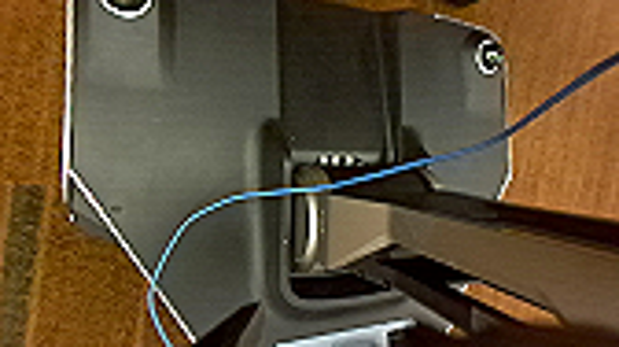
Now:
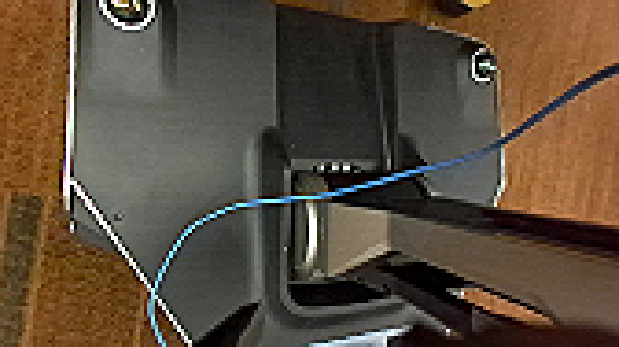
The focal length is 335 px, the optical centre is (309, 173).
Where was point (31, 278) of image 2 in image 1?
[34, 267]
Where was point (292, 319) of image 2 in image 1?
[292, 311]
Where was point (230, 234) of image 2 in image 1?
[229, 226]
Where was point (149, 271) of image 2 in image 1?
[148, 263]
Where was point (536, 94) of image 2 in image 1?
[543, 86]
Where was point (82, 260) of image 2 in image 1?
[85, 249]
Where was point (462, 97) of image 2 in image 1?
[468, 89]
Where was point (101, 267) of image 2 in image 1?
[103, 257]
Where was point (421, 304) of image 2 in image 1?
[421, 298]
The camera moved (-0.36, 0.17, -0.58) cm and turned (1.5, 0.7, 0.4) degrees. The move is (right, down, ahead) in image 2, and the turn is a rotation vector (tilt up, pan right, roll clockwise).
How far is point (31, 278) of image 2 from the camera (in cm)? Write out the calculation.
Same point in image 1: (34, 267)
Lens distortion: small
With the camera's turn undone = (34, 267) rotated by (-1.5, -0.7, -0.4) degrees = (26, 280)
Parallax in x = 26 - 31 = -5 px, too small to triangulate
Estimated depth ≈ 58.2 cm
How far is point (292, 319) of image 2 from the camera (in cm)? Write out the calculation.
Same point in image 1: (292, 311)
Lens distortion: small
With the camera's turn undone = (292, 311) rotated by (-1.5, -0.7, -0.4) degrees = (289, 322)
Parallax in x = 289 - 292 = -3 px, too small to triangulate
Estimated depth ≈ 40.3 cm
